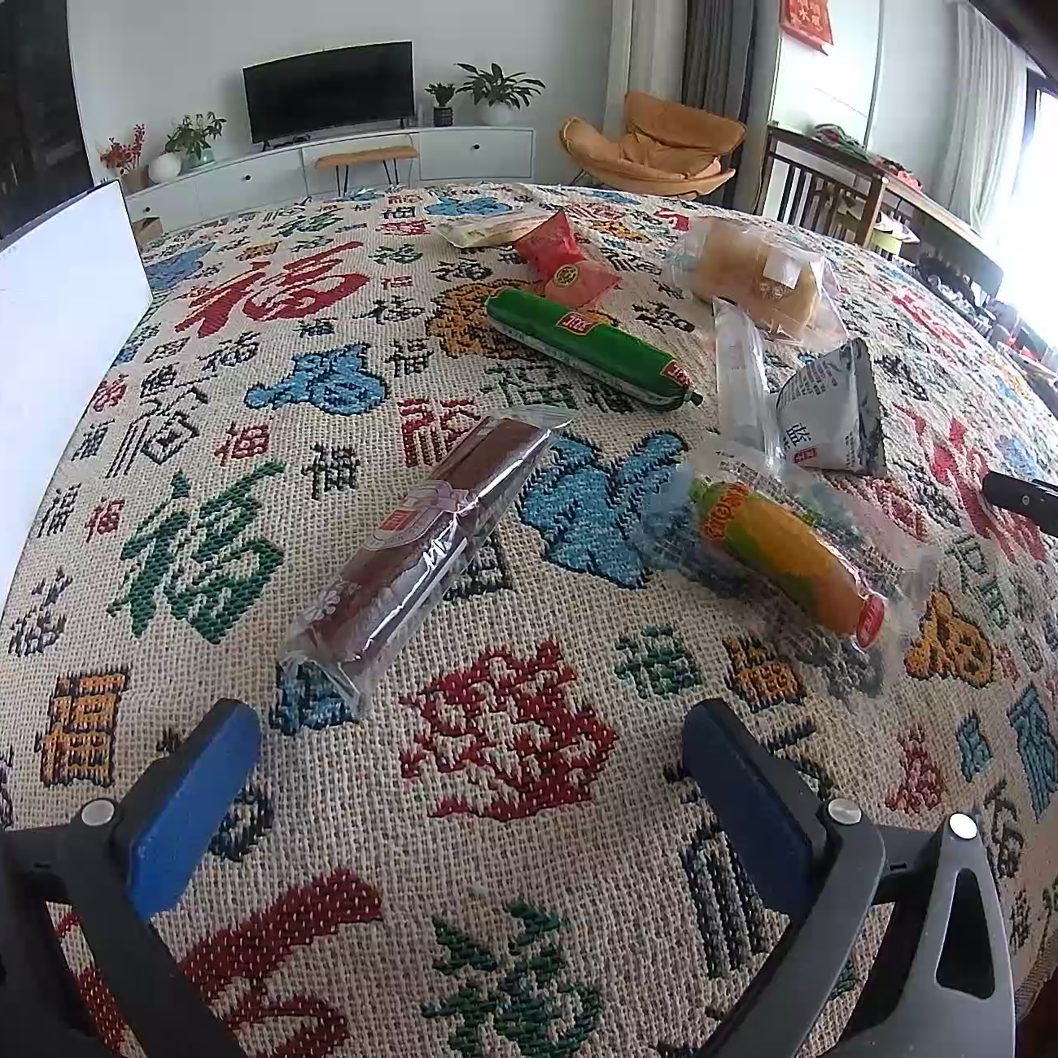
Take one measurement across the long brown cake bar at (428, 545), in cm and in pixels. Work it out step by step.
Physical size ≈ 2.4 cm
Endpoints: (386, 516), (463, 569)
Size in pixels = √((463 − 386)² + (569 − 516)²) = 93 px
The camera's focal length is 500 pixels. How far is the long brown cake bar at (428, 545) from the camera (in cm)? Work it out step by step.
Distance from the camera = focal length × physical size ÷ size in pixels = 500 × 2.4 ÷ 93 = 12.9 cm
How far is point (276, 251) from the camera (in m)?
0.30
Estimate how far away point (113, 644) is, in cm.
11.8
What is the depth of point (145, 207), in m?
1.73
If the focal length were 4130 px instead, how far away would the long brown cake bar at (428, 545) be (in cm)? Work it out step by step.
Distance from the camera = focal length × physical size ÷ size in pixels = 4130 × 2.4 ÷ 93 = 106.6 cm
